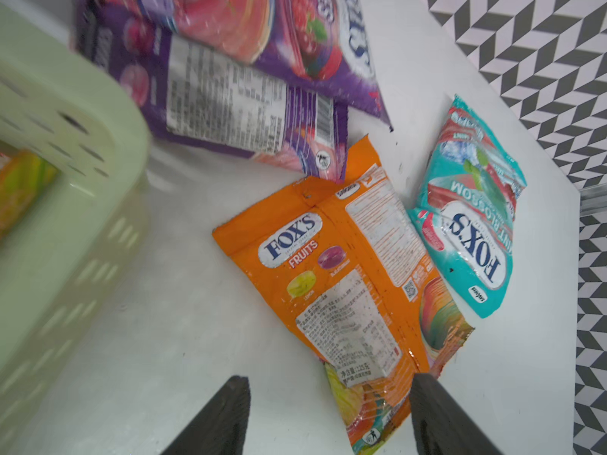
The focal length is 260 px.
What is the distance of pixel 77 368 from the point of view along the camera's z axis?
119mm

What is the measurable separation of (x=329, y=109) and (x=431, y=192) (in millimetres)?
121

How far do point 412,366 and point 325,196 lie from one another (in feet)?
0.398

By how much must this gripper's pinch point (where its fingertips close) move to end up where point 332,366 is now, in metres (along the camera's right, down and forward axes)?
(0.014, 0.027, 0.063)

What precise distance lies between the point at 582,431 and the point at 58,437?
0.591 m

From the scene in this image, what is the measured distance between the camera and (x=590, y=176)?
41.0 centimetres

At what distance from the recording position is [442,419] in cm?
6.5

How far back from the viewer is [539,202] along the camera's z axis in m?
0.365

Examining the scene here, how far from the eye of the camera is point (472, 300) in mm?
240

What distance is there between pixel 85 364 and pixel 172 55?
143 millimetres

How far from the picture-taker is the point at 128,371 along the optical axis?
5.04 inches

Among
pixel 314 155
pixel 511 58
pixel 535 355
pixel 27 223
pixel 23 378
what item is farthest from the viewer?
pixel 511 58

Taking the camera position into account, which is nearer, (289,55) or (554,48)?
(289,55)

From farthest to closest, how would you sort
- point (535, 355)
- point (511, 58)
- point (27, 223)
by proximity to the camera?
1. point (511, 58)
2. point (535, 355)
3. point (27, 223)

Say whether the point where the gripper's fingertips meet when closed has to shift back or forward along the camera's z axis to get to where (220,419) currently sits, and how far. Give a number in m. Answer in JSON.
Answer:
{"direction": "back", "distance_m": 0.026}

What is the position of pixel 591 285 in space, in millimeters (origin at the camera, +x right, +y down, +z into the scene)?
(481, 90, 400)

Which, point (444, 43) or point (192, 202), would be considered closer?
point (192, 202)

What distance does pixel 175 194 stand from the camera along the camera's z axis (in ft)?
0.510

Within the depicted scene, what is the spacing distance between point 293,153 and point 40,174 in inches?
4.69

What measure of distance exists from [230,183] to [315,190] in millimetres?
58

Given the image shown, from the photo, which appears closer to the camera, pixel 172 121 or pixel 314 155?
pixel 172 121

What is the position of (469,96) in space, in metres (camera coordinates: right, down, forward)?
(0.221, -0.161, 0.335)

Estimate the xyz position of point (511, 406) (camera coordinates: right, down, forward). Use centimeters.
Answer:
(21.6, 17.4, 24.8)

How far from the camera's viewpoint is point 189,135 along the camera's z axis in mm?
138

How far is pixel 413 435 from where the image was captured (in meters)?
0.190

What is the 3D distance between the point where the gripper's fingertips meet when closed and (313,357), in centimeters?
8.6

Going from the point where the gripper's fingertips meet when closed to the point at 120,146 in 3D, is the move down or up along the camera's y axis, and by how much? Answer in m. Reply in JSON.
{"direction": "up", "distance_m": 0.078}
